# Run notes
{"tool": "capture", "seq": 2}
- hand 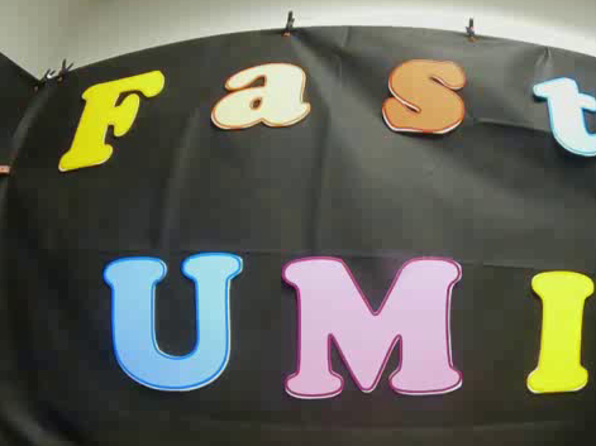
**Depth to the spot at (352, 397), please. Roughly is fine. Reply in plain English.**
I'd say 75 centimetres.

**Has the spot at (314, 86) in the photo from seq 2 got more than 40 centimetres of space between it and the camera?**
Yes.

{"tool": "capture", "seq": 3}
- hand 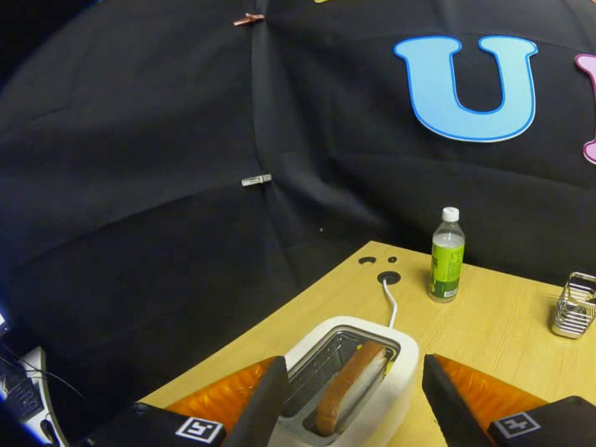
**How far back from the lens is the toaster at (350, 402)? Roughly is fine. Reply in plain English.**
16 centimetres, roughly.

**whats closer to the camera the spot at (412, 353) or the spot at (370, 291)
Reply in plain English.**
The spot at (412, 353) is the nearer one.

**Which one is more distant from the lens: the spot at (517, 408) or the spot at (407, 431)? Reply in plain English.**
Probably the spot at (407, 431).

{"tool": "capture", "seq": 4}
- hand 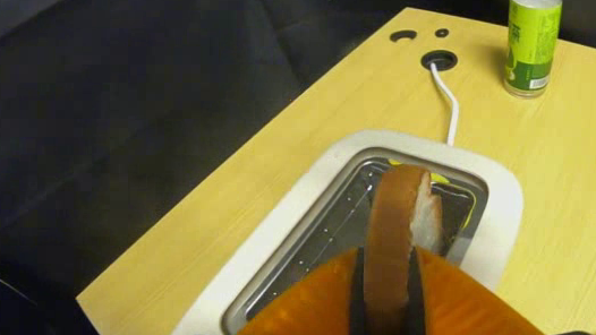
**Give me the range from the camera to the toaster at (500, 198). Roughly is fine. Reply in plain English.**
Looks like 15 centimetres.

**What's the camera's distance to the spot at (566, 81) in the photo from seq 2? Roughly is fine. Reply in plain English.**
I'd say 90 centimetres.

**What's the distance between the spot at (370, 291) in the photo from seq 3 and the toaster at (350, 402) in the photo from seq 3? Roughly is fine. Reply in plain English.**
Around 44 centimetres, point to point.

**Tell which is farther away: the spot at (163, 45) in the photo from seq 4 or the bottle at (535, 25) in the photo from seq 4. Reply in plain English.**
The spot at (163, 45) in the photo from seq 4 is more distant.

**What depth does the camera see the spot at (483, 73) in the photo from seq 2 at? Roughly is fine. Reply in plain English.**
92 centimetres from the camera.

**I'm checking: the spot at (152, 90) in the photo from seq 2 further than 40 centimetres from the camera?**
Yes.

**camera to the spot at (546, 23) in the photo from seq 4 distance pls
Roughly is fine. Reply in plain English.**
Maybe 30 centimetres.

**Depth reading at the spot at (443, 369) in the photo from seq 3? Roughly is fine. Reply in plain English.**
10 centimetres from the camera.

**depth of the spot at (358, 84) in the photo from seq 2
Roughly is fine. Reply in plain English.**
The spot at (358, 84) in the photo from seq 2 sits about 95 centimetres away.

